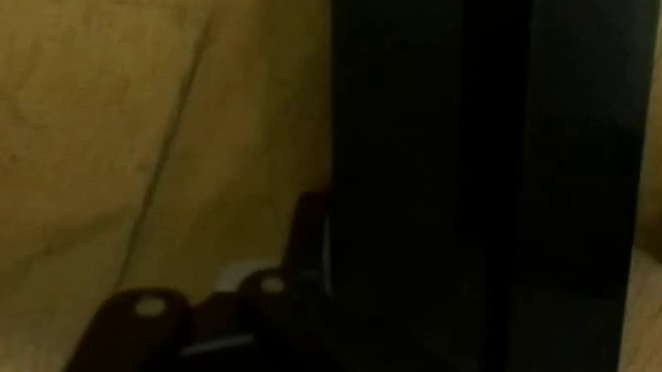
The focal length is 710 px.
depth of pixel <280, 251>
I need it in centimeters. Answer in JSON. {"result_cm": 16.8}
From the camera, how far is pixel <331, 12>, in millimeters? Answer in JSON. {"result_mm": 137}
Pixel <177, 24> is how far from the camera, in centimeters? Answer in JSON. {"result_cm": 15.0}
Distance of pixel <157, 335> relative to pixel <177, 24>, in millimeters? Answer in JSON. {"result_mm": 72}
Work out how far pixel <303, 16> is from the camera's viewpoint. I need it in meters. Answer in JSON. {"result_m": 0.149}
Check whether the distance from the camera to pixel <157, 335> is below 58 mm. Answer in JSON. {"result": false}
